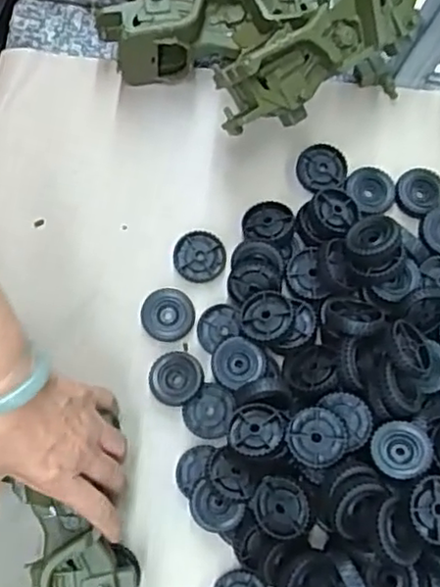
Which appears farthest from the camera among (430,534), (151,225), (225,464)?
(151,225)

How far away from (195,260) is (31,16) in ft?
0.931

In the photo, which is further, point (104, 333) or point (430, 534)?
point (104, 333)

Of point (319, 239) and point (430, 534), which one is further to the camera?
point (319, 239)

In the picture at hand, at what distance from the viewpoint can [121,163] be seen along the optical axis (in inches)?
23.24

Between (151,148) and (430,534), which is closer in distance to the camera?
(430,534)

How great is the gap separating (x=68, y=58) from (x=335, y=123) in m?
0.253

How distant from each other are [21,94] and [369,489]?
0.447m

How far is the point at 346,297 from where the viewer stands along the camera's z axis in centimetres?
54.8

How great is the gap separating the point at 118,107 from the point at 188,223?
13.4 centimetres

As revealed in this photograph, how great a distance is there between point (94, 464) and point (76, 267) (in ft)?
0.609

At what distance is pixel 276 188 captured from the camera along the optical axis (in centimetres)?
58.7

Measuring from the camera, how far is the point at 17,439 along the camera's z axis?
400 millimetres

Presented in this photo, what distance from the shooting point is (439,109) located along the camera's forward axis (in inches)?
24.40

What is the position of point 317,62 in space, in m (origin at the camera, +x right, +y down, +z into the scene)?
(0.075, -0.181, 0.521)

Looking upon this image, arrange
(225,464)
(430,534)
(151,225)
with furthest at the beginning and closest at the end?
(151,225), (225,464), (430,534)

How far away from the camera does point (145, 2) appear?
55.4 centimetres

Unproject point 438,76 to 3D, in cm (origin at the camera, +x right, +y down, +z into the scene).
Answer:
(20.3, -20.2, 62.5)

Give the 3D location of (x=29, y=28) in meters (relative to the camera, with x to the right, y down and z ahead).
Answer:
(-0.178, -0.248, 0.611)

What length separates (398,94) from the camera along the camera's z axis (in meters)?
0.616

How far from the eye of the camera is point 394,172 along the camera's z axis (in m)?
0.594

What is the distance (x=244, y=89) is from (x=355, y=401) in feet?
0.824

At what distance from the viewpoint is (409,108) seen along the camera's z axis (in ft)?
2.019
